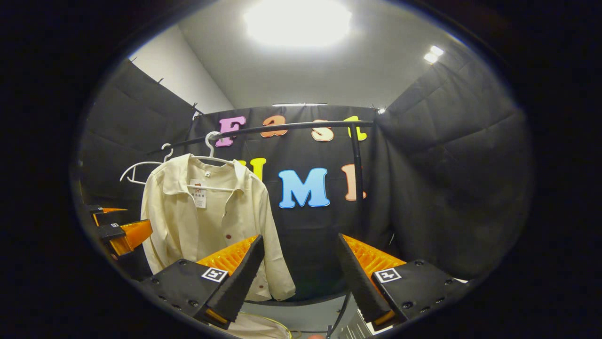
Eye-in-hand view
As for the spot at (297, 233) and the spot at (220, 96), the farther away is the spot at (220, 96).
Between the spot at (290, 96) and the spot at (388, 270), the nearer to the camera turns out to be the spot at (388, 270).
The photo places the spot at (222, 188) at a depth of 39.6 cm.
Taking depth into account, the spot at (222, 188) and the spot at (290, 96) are 266.1 cm apart.
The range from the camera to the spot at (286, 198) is 99.5 cm.
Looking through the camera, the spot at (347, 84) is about 207.9 cm away.
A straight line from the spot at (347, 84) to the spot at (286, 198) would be 234.6 cm long.
